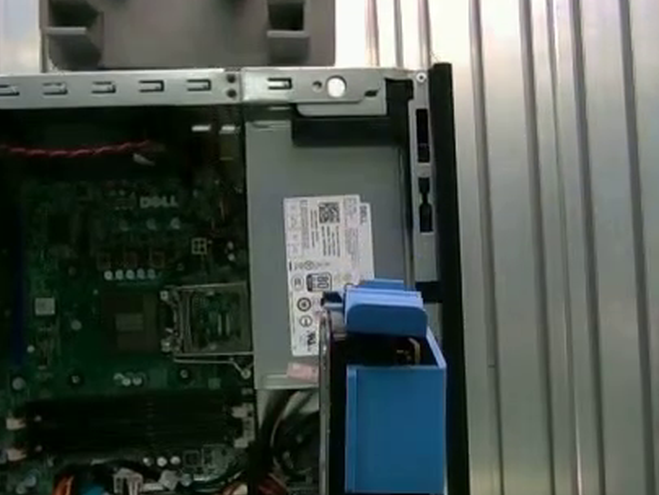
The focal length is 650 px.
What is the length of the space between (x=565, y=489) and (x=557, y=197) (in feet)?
0.723

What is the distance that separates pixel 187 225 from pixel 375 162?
180 mm

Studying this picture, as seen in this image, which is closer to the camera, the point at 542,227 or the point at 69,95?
the point at 69,95

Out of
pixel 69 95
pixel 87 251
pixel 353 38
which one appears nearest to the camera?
pixel 69 95

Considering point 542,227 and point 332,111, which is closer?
point 332,111

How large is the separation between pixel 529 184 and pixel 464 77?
9.4cm

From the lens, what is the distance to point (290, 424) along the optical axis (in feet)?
1.475

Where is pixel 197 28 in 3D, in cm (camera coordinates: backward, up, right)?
(-46.7, 15.8, -9.5)

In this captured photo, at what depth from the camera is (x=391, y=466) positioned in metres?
0.129

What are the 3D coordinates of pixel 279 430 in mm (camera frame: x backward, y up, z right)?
(-446, -127, -35)

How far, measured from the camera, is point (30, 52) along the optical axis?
46.7cm

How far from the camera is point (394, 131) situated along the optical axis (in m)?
0.318

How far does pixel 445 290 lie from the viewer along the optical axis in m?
0.308

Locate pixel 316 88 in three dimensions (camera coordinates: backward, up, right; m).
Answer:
(-0.306, 0.075, -0.006)

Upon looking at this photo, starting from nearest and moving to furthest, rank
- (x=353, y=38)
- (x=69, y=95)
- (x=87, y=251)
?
(x=69, y=95)
(x=87, y=251)
(x=353, y=38)

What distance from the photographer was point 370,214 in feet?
1.046

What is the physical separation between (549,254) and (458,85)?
0.145 metres

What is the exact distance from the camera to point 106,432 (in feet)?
1.446

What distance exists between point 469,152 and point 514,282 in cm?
10.3

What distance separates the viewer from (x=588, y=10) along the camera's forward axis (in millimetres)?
488

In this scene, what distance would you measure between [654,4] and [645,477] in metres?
0.364

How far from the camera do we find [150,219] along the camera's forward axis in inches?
17.63

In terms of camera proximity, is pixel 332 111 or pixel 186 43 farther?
pixel 186 43
